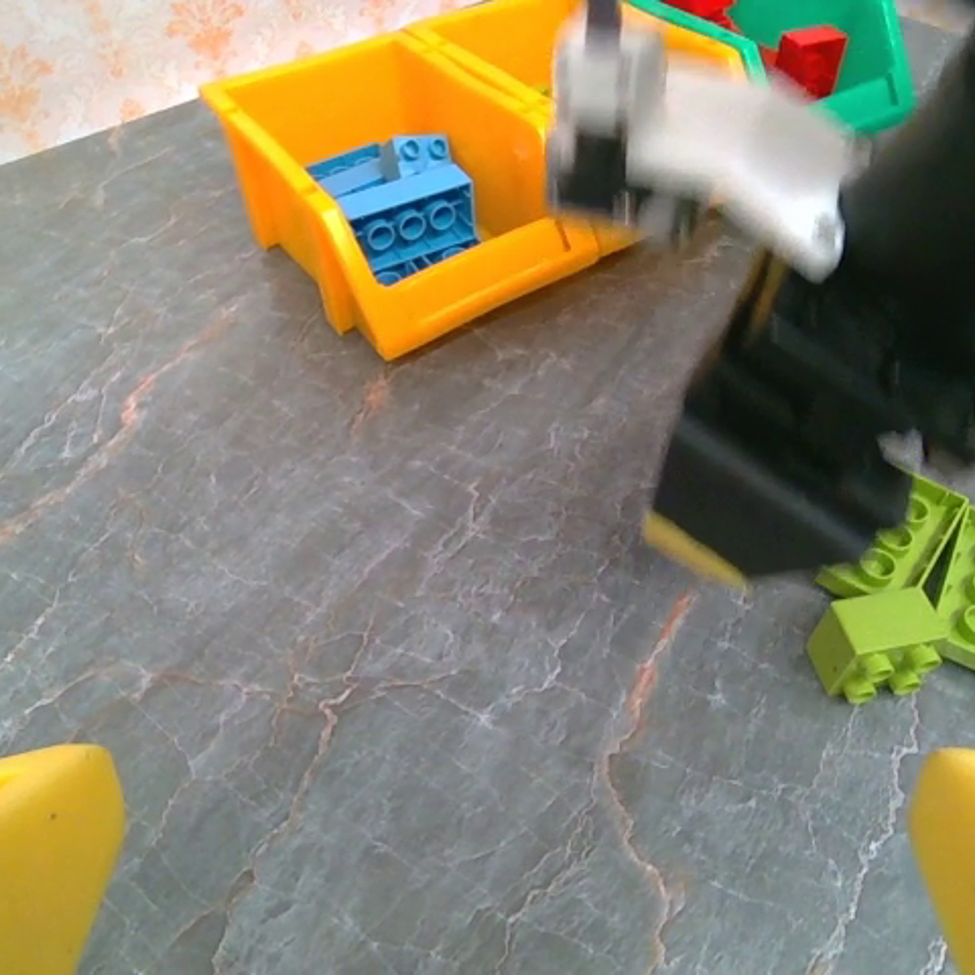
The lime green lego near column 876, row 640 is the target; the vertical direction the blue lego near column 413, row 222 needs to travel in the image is down.
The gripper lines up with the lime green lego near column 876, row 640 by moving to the right.
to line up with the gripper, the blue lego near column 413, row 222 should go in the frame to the right.
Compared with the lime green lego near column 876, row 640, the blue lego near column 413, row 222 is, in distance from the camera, farther.
